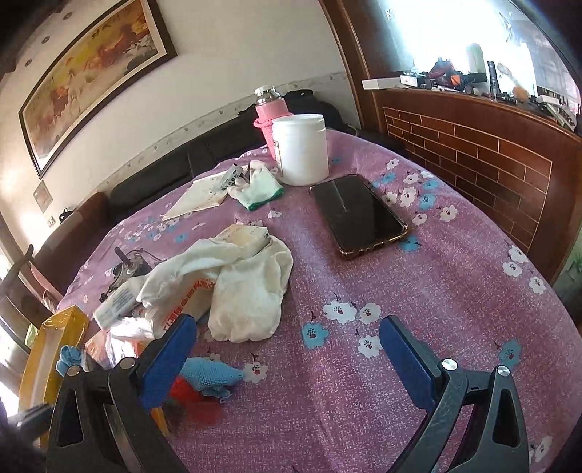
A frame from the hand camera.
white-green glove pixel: (256,187)
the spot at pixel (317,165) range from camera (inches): 12.9
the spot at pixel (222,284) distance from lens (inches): 7.9
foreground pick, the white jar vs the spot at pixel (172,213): white jar
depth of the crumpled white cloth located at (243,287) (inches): 7.3
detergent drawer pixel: Not in the image.
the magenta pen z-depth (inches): Magenta pen not visible.
